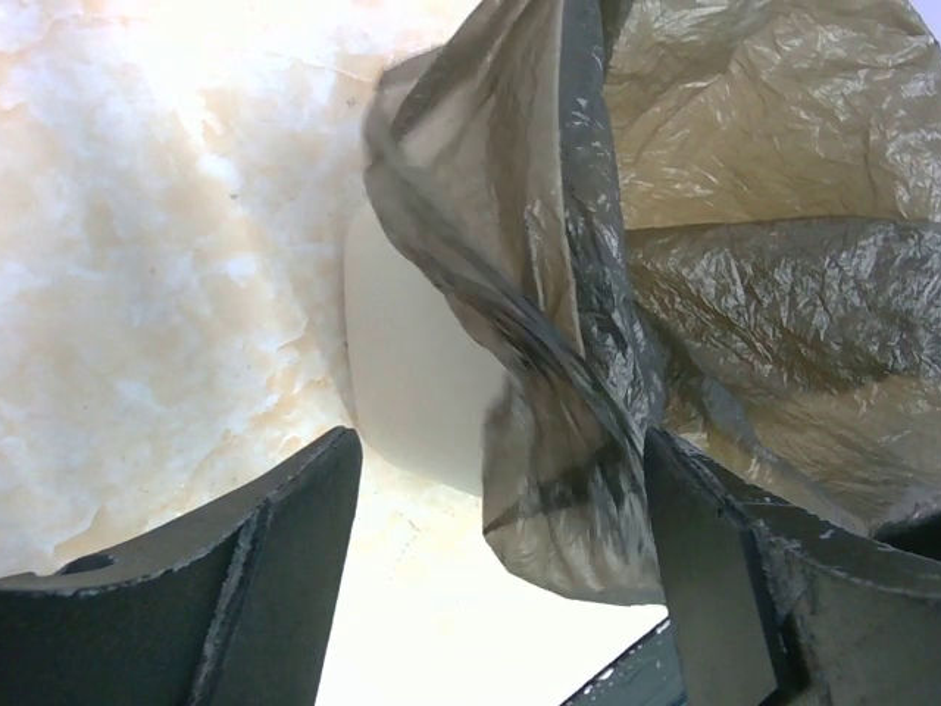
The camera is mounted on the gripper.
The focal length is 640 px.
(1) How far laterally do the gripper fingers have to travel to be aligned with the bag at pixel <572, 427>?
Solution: right 1.8 centimetres
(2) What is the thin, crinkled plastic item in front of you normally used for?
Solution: It's normally used for holding or carrying things, or for collecting rubbish.
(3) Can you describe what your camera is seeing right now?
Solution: I see a crumpled, see-through brownish-grey plastic bag partly covering a smooth white object on a pale, mottled surface, with dark gripper fingers at the bottom of the view.
